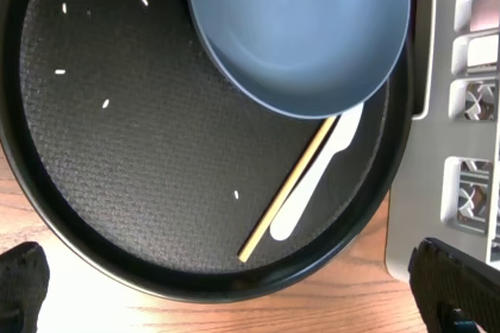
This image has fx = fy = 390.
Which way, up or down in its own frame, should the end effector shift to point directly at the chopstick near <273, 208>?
down
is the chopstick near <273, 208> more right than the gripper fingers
yes
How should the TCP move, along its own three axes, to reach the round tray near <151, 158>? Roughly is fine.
6 centimeters to the left, 8 centimeters down, 18 centimeters forward
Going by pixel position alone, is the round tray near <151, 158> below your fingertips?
no
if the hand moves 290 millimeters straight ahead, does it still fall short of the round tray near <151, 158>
no
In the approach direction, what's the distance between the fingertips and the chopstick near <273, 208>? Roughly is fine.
20 centimeters
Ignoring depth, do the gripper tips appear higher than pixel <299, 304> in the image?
yes
